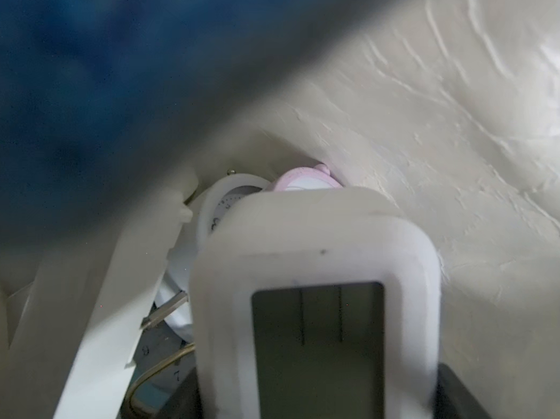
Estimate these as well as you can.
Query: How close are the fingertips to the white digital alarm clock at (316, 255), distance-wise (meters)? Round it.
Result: 0.04
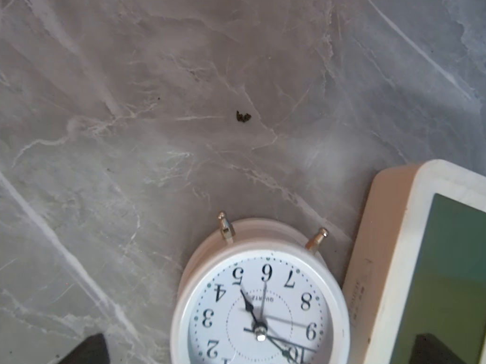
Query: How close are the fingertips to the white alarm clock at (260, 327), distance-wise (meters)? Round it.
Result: 0.06
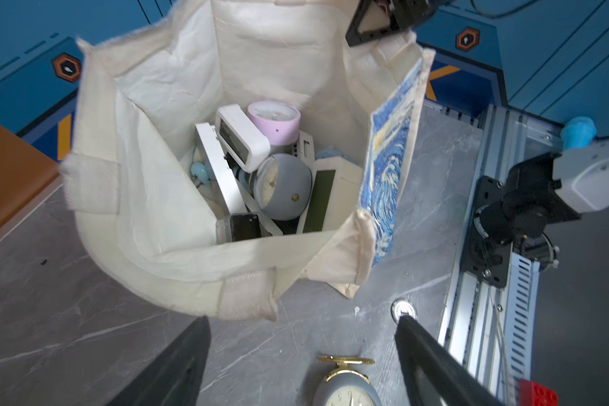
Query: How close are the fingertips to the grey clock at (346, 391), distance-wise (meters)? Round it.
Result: 0.26
